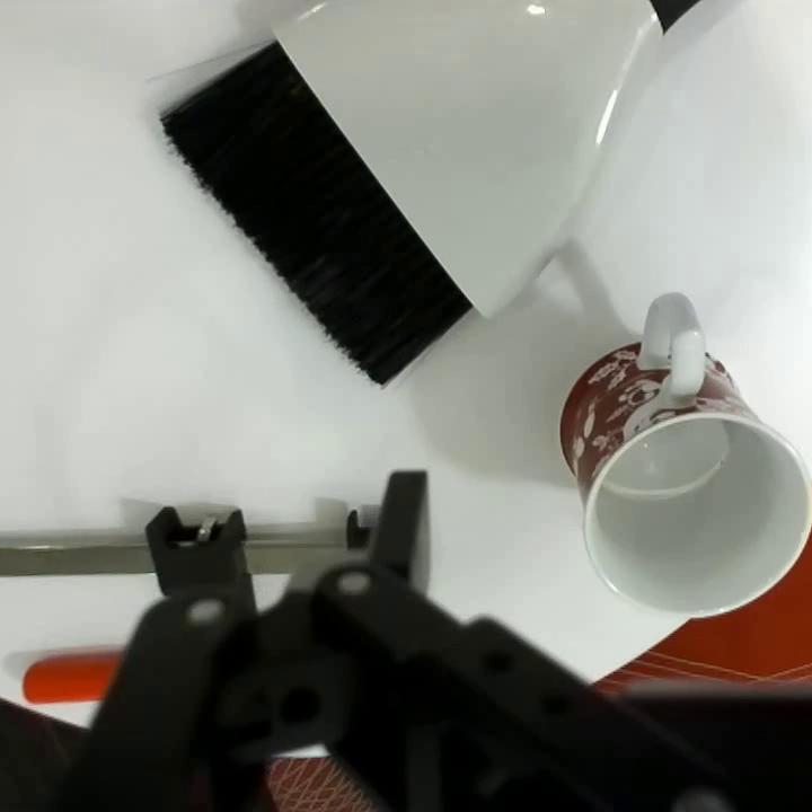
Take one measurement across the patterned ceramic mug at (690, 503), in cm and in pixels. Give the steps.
Real span ≈ 12.8 cm
Opposite edges: (592, 364), (756, 596)
Span in pixels = √((756 - 592)² + (596 - 364)²) = 284 px
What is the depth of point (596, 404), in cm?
37.6
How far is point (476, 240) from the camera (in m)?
0.351
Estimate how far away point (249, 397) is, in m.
0.400
